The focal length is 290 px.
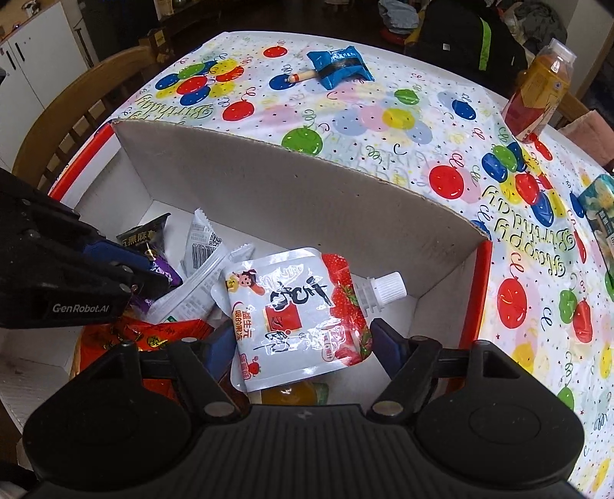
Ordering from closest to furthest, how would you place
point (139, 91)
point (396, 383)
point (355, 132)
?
point (396, 383)
point (355, 132)
point (139, 91)

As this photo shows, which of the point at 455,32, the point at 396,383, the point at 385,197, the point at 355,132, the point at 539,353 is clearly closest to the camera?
the point at 396,383

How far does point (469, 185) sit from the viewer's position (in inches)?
11.16

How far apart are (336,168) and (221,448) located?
137mm

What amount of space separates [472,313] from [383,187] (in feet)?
0.258

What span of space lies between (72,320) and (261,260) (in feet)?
0.313

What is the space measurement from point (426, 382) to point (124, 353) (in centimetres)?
8.9

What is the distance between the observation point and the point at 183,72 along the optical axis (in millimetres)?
379

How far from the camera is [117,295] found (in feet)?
0.351

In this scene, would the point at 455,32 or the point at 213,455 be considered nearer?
the point at 213,455

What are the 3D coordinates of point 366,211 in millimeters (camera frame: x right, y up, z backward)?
(37, 26, -165)

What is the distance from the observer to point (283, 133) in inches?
12.06

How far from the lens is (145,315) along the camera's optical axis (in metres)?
0.176

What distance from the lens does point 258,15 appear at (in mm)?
2125

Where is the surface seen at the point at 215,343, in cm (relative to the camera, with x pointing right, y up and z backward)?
(-3.5, -3.5, -10.7)

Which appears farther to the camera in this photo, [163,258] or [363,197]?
[163,258]

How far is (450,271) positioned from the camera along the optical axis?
0.174 meters

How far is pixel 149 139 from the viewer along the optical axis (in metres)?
0.180

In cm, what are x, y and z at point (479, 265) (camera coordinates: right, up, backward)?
(9.2, -0.5, -13.2)

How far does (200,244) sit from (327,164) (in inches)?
4.49

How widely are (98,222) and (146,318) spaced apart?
0.099 m

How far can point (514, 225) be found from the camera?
0.261 meters

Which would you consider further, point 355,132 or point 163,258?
point 355,132
